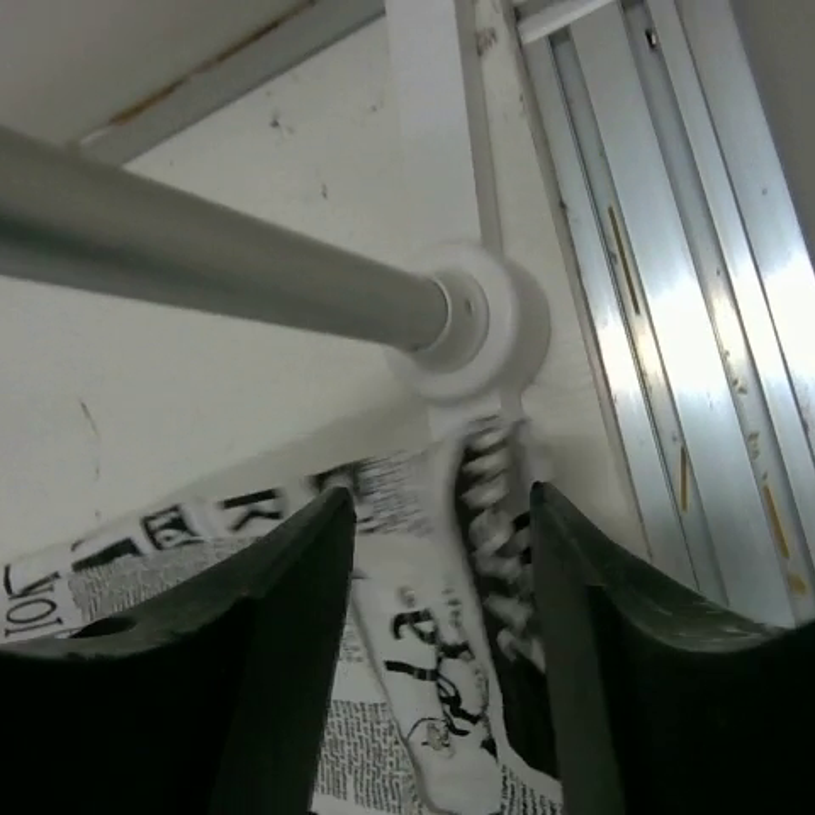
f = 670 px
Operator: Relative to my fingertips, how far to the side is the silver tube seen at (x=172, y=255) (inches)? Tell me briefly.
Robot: Around 1.9 inches to the left.
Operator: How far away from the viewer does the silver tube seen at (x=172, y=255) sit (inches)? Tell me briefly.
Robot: 4.8 inches or so.
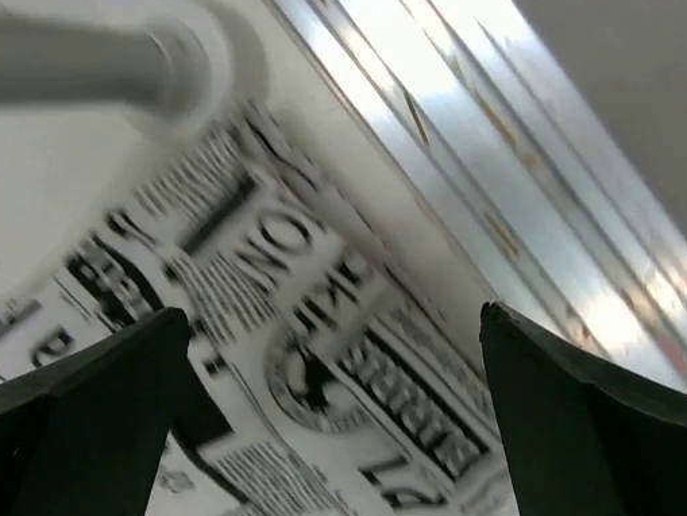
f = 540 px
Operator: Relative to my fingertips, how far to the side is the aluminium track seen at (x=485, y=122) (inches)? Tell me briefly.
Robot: Around 2.4 inches to the right.
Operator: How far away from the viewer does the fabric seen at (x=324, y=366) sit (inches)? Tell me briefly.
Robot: 7.8 inches or so.
